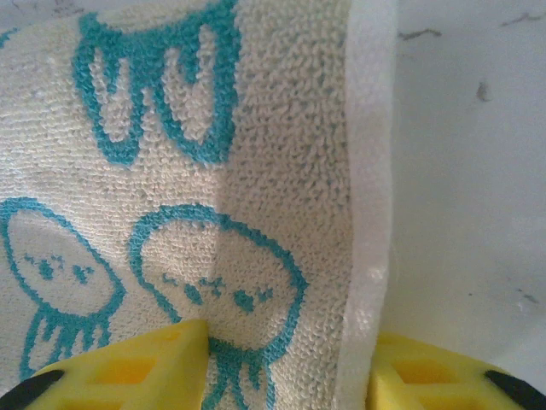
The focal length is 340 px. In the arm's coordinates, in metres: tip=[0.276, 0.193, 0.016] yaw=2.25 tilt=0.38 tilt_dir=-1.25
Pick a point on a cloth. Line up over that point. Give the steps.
Cloth: at (179, 138)
Going straight down, the gripper lands at: (275, 337)
Gap right in the picture ~ -0.019 m
Gap up in the picture ~ 0.054 m
Picture right, in the arm's axes = (cos(yaw), sin(yaw)) = (cos(2.25), sin(2.25)) = (-0.628, 0.778)
Picture up, in the arm's axes = (-sin(yaw), cos(yaw)) = (-0.778, -0.628)
Move = gap right * picture right + gap up * picture up = -0.019 * (-0.628, 0.778) + 0.054 * (-0.778, -0.628) = (-0.030, -0.049) m
Target = tip + move = (0.276, 0.193) + (-0.030, -0.049) = (0.246, 0.144) m
Length of the move = sqrt((-0.030)**2 + (-0.049)**2) = 0.057 m
Lined up already (within 0.02 m)? 0.057 >= 0.02, so no
